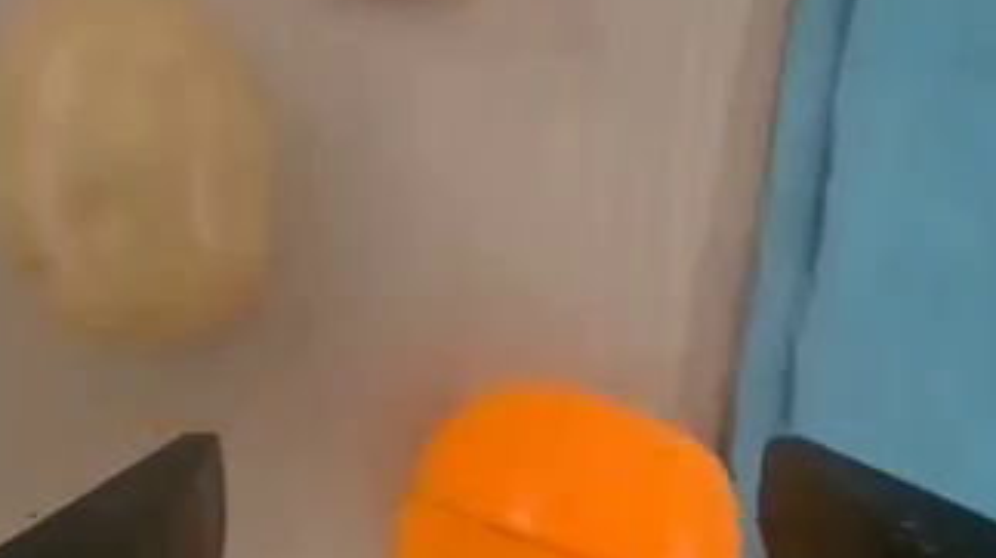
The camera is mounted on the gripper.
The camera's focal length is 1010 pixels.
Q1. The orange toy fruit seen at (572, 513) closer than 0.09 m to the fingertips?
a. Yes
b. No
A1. a.

